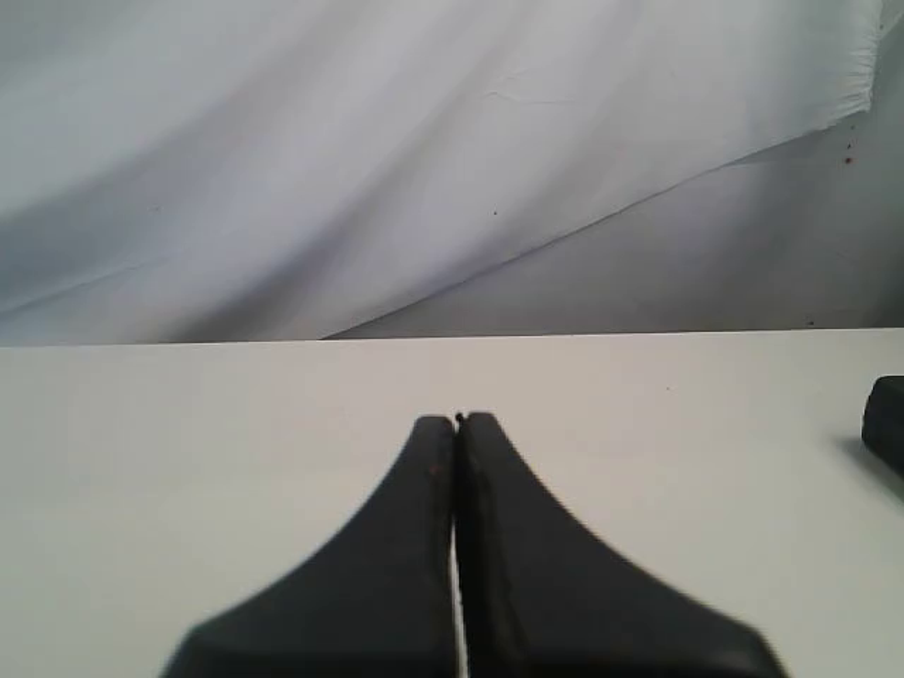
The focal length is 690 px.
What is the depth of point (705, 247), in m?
1.04
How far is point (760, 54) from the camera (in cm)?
94.6
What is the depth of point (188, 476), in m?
0.49
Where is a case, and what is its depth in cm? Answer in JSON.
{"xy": [889, 421], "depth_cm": 48.5}
